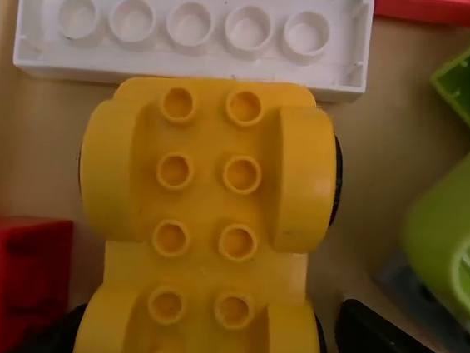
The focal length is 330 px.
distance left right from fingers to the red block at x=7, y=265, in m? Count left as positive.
0.048
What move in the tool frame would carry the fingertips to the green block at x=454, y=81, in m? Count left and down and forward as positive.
-0.065, -0.064, 0.024
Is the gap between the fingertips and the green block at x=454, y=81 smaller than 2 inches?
no
